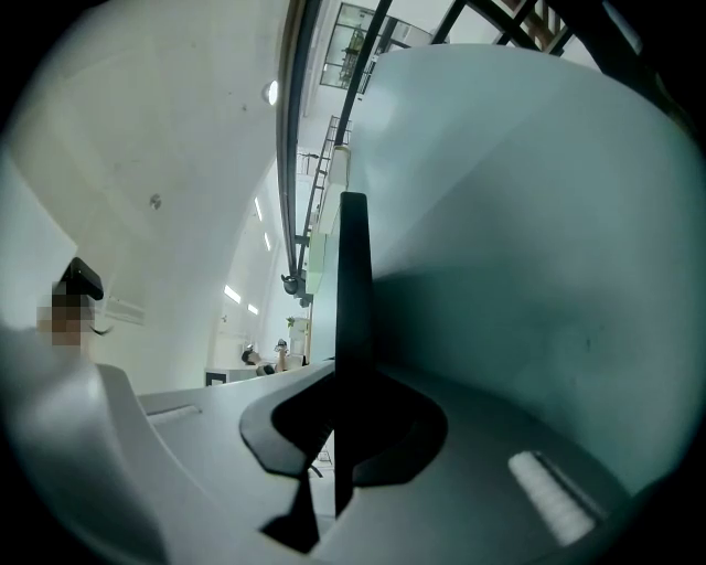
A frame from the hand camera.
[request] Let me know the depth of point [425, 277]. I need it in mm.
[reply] 82mm
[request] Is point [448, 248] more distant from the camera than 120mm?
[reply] no
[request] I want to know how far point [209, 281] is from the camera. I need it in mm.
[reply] 2005mm
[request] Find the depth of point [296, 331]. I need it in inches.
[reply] 74.1in
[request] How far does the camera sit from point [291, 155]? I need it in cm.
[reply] 54.1cm
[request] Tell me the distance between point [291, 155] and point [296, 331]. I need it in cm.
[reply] 177.9cm
